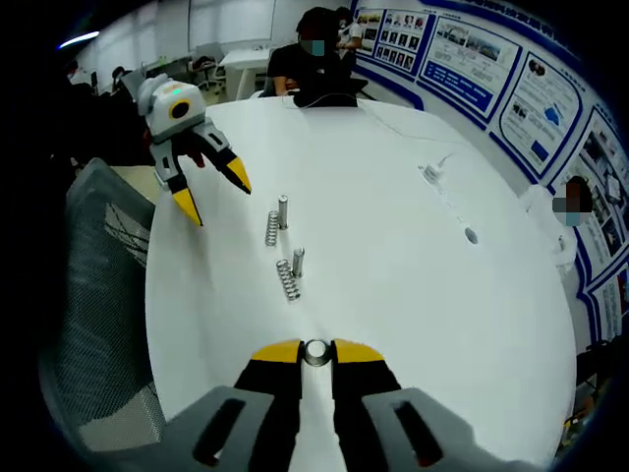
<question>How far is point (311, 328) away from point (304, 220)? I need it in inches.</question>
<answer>6.2 inches</answer>
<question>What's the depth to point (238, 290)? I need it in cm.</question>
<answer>23.9 centimeters</answer>
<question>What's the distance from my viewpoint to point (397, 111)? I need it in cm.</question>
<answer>69.1 centimeters</answer>
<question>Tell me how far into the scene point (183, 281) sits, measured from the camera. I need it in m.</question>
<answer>0.231 meters</answer>
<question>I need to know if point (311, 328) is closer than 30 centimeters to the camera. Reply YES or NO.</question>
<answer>YES</answer>
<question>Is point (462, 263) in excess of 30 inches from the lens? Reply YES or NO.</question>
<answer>NO</answer>
